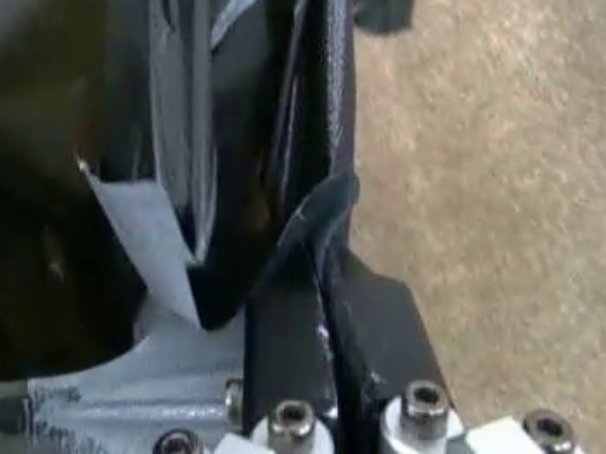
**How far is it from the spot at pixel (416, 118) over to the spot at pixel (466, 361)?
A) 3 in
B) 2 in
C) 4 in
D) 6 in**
D

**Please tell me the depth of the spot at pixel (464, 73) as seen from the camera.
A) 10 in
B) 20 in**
B

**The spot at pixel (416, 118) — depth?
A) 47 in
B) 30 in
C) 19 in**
C

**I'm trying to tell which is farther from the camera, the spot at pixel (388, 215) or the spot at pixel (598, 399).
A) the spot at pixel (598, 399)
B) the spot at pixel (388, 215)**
B

